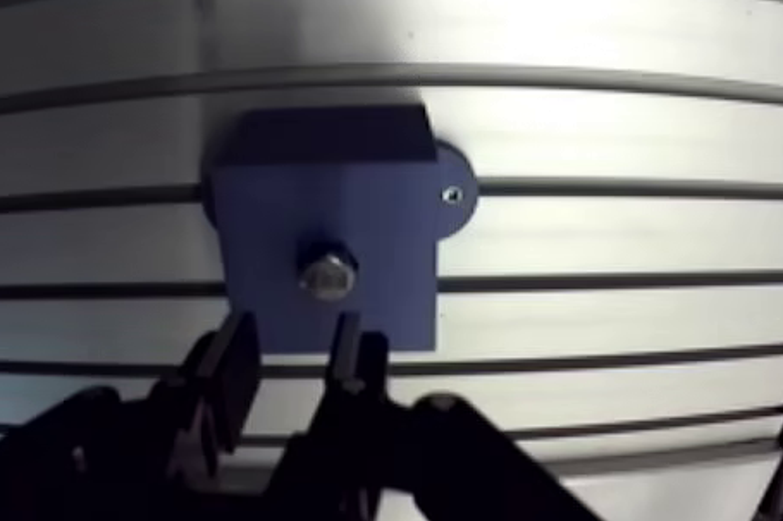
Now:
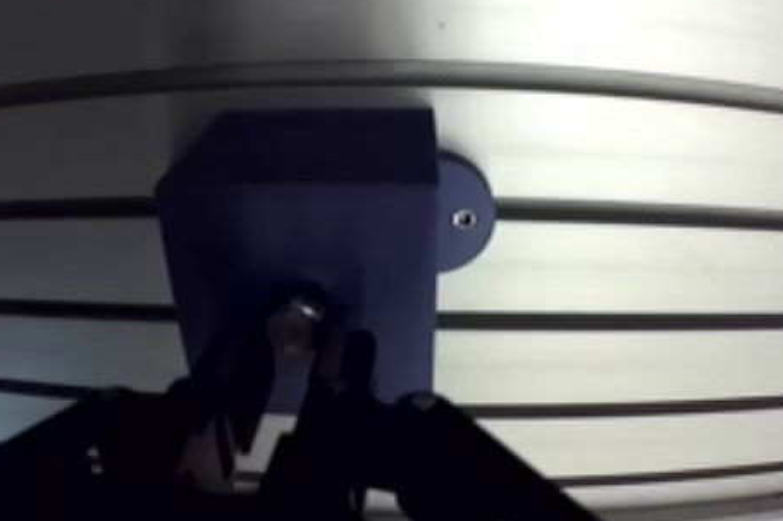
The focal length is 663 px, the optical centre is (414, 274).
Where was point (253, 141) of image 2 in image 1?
[270, 131]
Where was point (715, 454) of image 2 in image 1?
[671, 404]
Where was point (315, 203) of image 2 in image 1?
[329, 174]
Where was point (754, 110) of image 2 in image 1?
[683, 96]
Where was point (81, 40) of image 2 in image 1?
[113, 50]
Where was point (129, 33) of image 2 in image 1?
[156, 44]
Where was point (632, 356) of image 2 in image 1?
[590, 313]
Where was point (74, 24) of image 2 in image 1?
[106, 37]
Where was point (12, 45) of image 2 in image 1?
[49, 55]
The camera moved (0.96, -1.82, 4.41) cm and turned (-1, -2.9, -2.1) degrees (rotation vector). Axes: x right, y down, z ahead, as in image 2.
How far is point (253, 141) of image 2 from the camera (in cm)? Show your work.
In image 1: (270, 131)
Lens distortion: small
With the camera's turn undone = (270, 131) rotated by (1, 2.9, 2.1) degrees = (310, 116)
Disparity in x = 310 − 253 = 57 px
Pixels from centre = 310 − 414 = -104 px
Depth = (focal length × move right − pixels from centre × move ahead) / disparity = (663 × 0.96 − (-104) × 4.41) / 57 = (636.48 − (-458.64)) / 57 = 1095.12 / 57 = 19.2 cm
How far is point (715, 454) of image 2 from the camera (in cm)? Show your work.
In image 1: (671, 404)
Lens distortion: too large to triangulate
Depth by eye ≈ 30.9 cm
